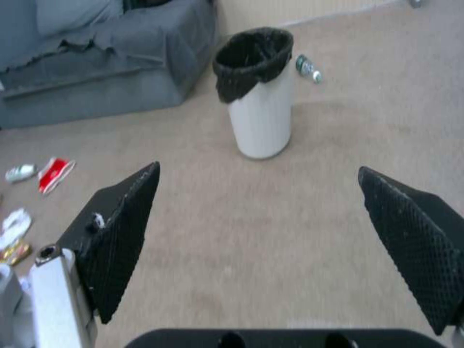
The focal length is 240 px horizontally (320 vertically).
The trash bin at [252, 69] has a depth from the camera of 64.2 centimeters.
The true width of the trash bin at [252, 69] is 23.9 centimeters.
